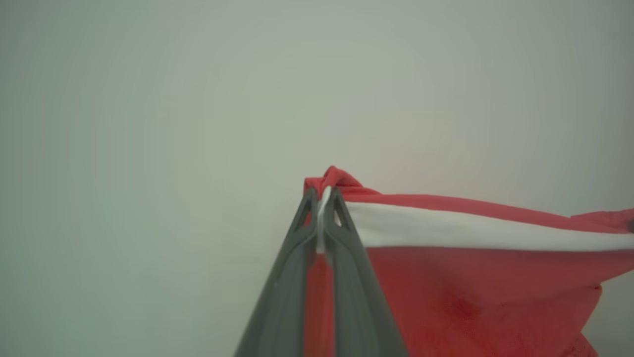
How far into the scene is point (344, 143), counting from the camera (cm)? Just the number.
22.7
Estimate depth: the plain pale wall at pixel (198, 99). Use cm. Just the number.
18.7
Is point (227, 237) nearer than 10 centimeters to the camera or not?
No
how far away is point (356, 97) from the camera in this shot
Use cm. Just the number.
23.3
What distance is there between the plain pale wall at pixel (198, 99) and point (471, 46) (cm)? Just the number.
33.8
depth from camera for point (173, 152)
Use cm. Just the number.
18.9
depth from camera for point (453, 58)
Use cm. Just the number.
30.1
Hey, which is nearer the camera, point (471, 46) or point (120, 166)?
point (120, 166)
